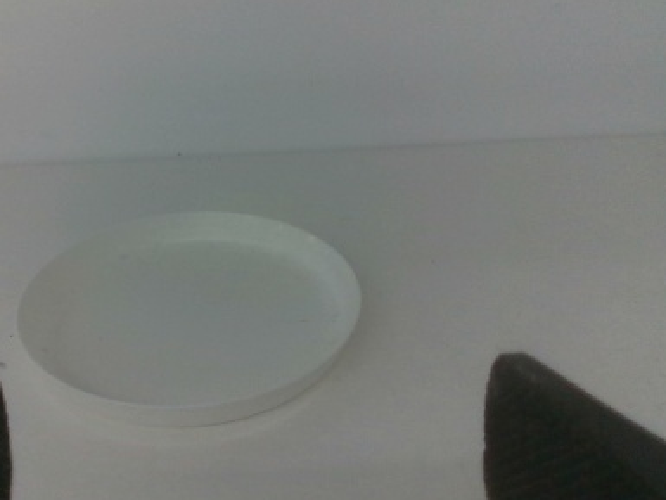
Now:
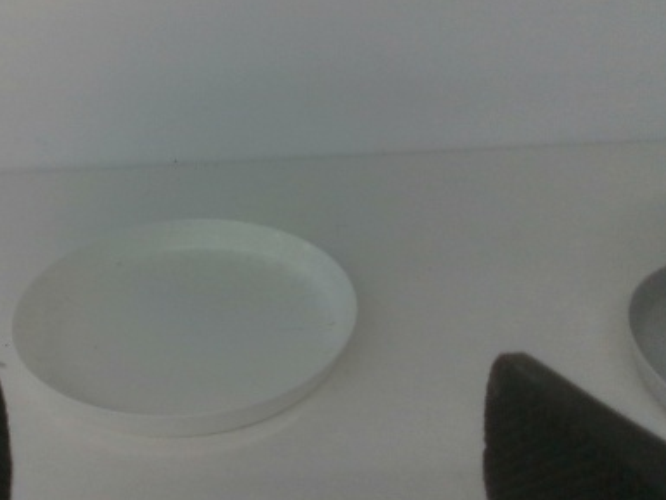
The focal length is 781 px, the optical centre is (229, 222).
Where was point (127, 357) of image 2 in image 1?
[131, 348]
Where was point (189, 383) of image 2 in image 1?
[193, 374]
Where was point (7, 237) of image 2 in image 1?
[12, 230]
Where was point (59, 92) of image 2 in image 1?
[64, 85]
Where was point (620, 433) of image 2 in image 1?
on the gripper
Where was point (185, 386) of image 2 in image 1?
[190, 378]
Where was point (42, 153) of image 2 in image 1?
[46, 145]
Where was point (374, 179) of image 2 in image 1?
[378, 172]
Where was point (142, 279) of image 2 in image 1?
[147, 271]
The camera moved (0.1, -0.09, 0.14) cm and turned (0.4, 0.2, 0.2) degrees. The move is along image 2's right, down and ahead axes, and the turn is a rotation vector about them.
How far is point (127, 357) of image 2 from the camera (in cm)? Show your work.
Match in image 1: (131, 348)
Lens distortion: small
With the camera's turn undone = (131, 348) rotated by (-0.4, -0.2, -0.2) degrees = (129, 354)
Shift in y = 354 - 357 = -3 px, too small to triangulate
Depth: about 40.8 cm
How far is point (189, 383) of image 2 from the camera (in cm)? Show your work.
Match in image 1: (193, 374)
Lens distortion: small
With the camera's turn undone = (193, 374) rotated by (-0.4, -0.2, -0.2) degrees = (191, 380)
Shift in y = 380 - 383 = -3 px, too small to triangulate
Depth: about 38.8 cm
